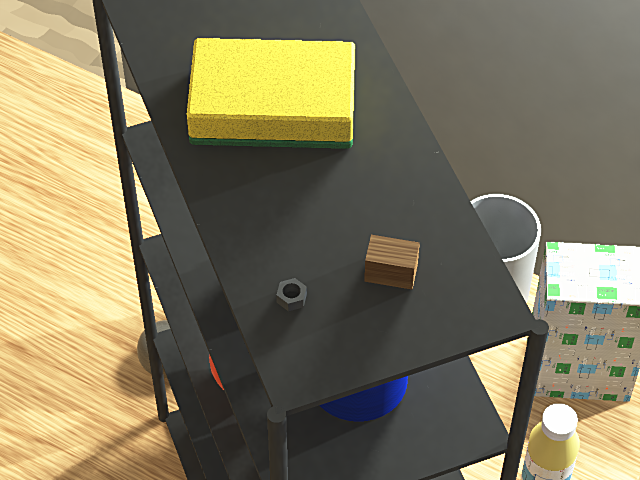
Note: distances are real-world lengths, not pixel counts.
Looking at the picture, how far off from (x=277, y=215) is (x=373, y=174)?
67 millimetres

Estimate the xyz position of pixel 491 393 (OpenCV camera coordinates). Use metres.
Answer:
(0.168, 0.150, 1.575)

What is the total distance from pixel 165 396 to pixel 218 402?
29.8 cm

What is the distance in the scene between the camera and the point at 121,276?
1.655 m

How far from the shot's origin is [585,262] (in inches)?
57.46

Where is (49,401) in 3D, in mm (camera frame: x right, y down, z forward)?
(-264, 157, 1568)

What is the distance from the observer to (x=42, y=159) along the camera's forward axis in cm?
174.6

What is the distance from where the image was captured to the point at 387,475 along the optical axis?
1037 millimetres

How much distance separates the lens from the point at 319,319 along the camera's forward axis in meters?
0.936

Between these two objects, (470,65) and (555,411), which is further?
(470,65)

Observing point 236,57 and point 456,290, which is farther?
point 236,57

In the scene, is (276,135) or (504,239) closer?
(276,135)

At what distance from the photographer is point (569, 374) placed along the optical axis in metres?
1.535

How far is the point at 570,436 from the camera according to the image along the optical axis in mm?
1406

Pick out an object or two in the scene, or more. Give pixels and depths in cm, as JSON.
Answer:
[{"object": "bottle", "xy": [552, 446], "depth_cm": 141.4}, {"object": "nut", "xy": [289, 287], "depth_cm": 94.4}]

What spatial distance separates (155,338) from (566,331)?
37.5 centimetres

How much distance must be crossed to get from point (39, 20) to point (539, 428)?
1.600m

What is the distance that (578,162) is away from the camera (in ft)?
6.367
